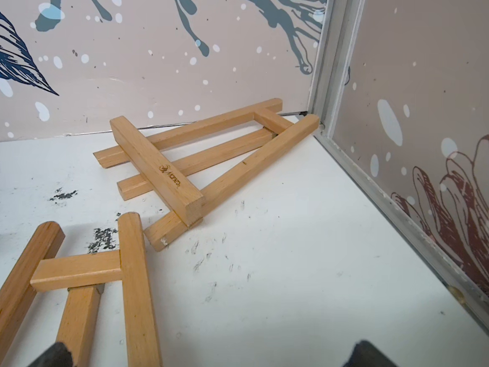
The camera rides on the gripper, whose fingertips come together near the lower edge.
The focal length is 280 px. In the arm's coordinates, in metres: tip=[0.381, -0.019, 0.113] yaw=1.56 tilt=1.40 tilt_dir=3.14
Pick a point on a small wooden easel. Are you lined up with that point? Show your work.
Small wooden easel: pixel (161, 175)
Where the gripper would land if it went straight down: below the picture
Offset right in the picture ≈ -0.048 m
Offset up in the picture ≈ 0.173 m
Picture right, in the arm's axes = (cos(yaw), sin(yaw)) = (cos(1.56), sin(1.56)) = (0.011, 1.000)
Picture up, in the arm's axes = (-sin(yaw), cos(yaw)) = (-1.000, 0.011)
Move = offset right × picture right + offset up × picture up = -0.048 × (0.011, 1.000) + 0.173 × (-1.000, 0.011) = (-0.174, -0.046) m
Target = tip + move = (0.381, -0.019) + (-0.174, -0.046) = (0.207, -0.065) m
Length of the move = √((-0.174)² + (-0.046)²) = 0.180 m
Lined up (within 0.02 m)? 0.180 ≥ 0.02, so no
